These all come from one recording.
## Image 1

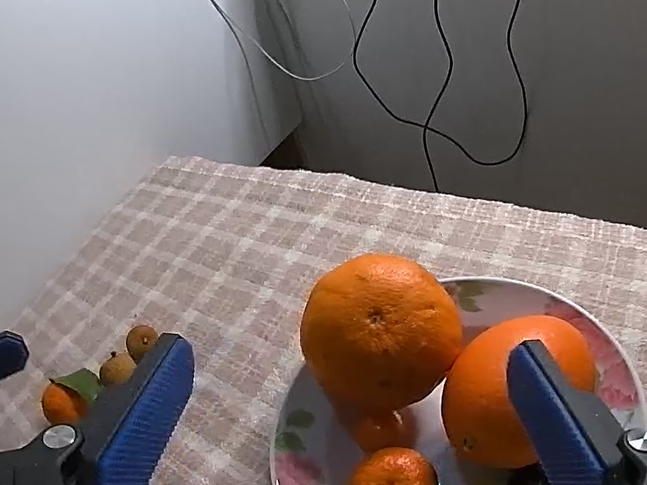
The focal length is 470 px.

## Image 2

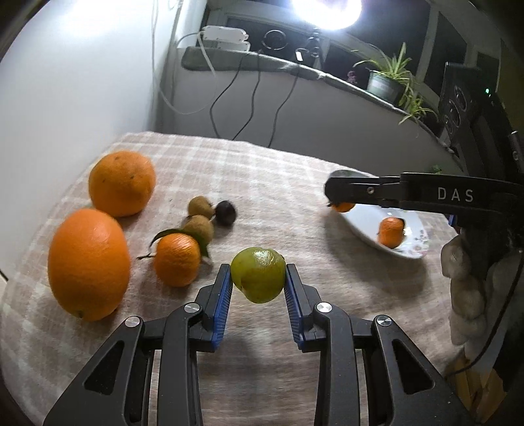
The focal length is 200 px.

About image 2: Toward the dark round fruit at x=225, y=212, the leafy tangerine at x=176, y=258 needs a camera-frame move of 2.2 cm right, 3.2 cm up and 7.1 cm forward.
